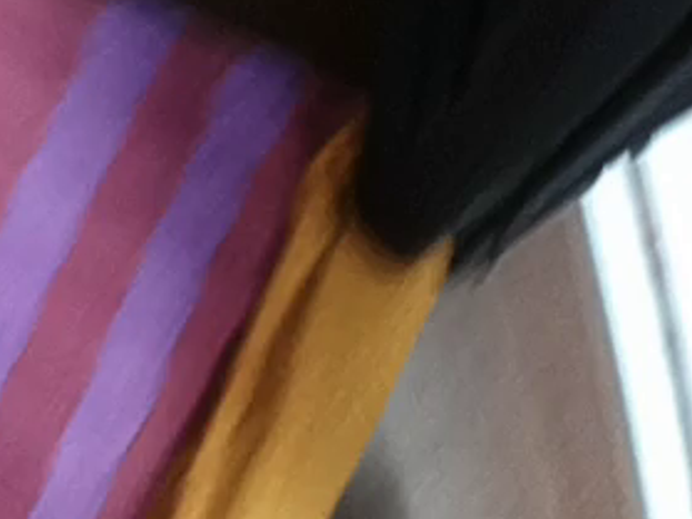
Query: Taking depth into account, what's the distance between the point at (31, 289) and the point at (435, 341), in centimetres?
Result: 6.4 centimetres
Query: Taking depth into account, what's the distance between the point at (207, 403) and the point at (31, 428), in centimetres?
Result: 2.4 centimetres
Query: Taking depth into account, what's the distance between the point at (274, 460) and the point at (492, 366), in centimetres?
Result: 4.9 centimetres
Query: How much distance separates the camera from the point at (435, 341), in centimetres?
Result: 13.5 centimetres
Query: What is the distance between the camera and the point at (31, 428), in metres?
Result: 0.103 metres
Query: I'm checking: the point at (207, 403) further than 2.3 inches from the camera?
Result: Yes
